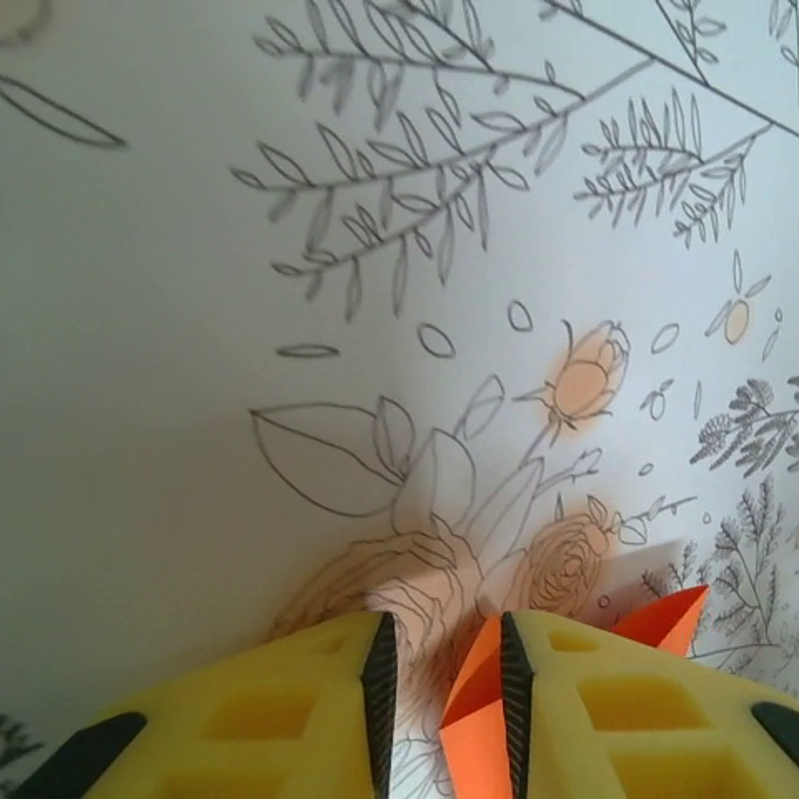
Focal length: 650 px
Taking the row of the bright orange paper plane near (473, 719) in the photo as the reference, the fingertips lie above it.
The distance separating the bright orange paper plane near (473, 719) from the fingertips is 0.02 m.
